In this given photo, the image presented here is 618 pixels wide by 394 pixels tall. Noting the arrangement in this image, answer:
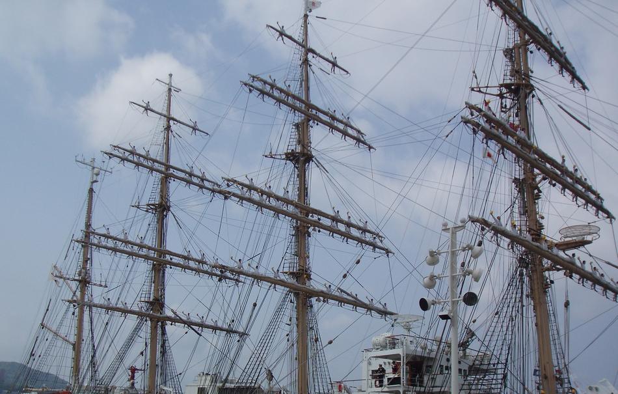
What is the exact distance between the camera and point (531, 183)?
27547mm

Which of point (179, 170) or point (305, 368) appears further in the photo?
point (179, 170)

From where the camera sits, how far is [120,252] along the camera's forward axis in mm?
42406

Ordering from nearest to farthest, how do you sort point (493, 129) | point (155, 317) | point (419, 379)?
point (493, 129)
point (419, 379)
point (155, 317)

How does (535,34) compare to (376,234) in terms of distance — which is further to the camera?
(376,234)

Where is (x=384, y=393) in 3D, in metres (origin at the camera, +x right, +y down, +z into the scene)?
(3.54, 9.15, 31.02)

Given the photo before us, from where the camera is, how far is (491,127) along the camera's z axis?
83.5ft

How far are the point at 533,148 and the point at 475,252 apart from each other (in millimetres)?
12692

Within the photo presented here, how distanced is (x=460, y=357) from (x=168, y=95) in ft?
94.1

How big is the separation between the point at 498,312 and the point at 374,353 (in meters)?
7.67

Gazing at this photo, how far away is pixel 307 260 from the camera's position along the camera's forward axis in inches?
1371

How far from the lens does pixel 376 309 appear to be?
118 feet

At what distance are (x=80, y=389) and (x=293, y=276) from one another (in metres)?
19.4

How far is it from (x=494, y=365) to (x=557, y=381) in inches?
95.6

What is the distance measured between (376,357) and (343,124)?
13.3 m

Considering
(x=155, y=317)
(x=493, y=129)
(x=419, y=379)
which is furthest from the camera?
(x=155, y=317)

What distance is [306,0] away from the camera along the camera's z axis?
129 feet

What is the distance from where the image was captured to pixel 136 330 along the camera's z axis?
142 feet

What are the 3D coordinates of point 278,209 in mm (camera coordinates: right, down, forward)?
(-1546, 632, 33938)

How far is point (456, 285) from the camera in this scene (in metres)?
16.0

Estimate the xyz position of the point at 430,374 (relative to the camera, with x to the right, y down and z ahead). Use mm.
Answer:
(5284, 7693, 28766)

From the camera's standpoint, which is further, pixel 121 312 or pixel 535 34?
pixel 121 312

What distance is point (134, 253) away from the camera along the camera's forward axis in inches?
1670
